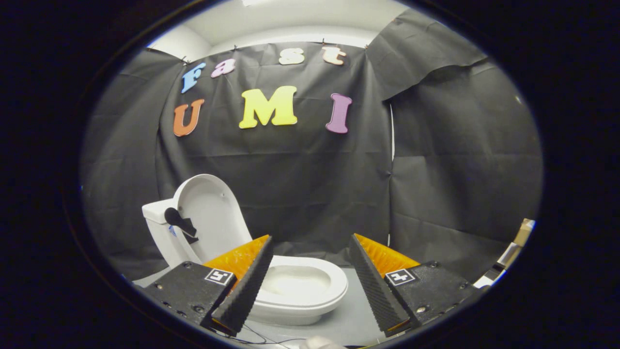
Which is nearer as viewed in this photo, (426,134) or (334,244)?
(426,134)

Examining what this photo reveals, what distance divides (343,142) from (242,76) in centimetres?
95.9

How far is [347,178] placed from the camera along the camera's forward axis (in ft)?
3.427

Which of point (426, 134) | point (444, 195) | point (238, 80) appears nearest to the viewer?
point (444, 195)

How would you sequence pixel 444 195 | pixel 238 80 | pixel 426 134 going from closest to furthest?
pixel 444 195, pixel 426 134, pixel 238 80

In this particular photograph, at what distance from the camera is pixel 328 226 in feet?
3.649

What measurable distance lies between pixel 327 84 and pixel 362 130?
0.459 meters

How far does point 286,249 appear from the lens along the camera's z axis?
44.59 inches

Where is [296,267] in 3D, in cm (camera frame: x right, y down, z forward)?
(-6.9, 39.3, 48.9)

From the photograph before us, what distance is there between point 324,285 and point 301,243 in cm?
72.6

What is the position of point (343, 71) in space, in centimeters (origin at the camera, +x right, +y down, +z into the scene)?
(21.8, -90.3, 88.3)

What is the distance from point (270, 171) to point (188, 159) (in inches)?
26.29

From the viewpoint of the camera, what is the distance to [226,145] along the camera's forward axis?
3.016 feet

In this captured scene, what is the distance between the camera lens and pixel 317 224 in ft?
3.656

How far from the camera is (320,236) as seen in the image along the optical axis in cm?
112.1

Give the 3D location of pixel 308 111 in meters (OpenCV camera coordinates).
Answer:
(-0.037, -0.490, 0.936)

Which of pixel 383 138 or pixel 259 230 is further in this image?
pixel 259 230

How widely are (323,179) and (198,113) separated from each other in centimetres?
110.5

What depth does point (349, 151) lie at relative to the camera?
3.317ft

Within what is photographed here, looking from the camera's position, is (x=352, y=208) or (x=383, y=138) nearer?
(x=383, y=138)

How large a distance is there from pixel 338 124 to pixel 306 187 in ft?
1.726

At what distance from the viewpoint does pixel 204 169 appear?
3.007 ft

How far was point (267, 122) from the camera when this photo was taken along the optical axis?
92.3 centimetres
